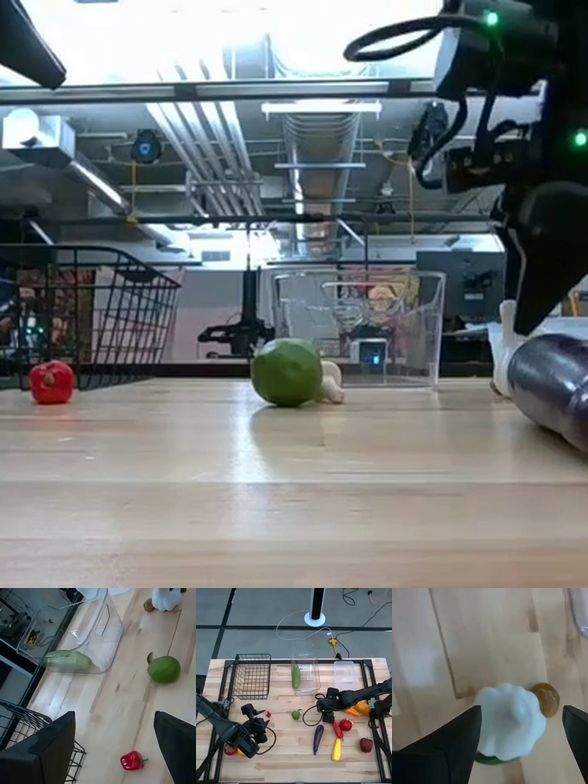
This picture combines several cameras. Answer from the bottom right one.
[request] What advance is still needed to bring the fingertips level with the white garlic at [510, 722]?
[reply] 0.2 inches
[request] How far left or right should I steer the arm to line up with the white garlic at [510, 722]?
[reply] 0.4 inches to the left
